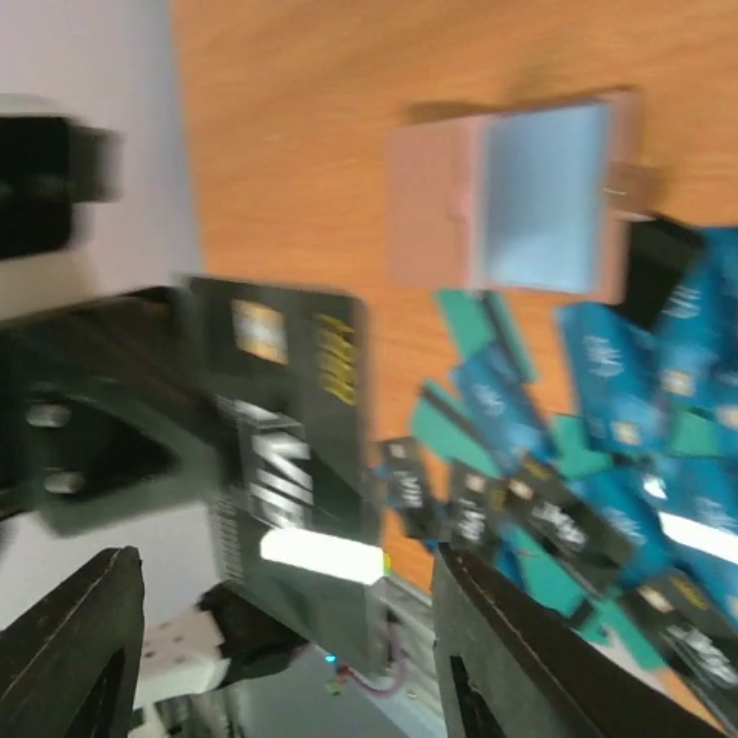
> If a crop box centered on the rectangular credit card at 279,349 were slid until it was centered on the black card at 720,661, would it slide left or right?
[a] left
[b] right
[b] right
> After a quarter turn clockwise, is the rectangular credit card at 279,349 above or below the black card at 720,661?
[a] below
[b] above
[b] above
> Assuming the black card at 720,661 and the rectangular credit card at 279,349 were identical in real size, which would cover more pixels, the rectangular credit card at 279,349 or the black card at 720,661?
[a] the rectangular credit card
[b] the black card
[a] the rectangular credit card
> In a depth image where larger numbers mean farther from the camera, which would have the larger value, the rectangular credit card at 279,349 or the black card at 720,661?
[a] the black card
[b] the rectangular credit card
[a] the black card
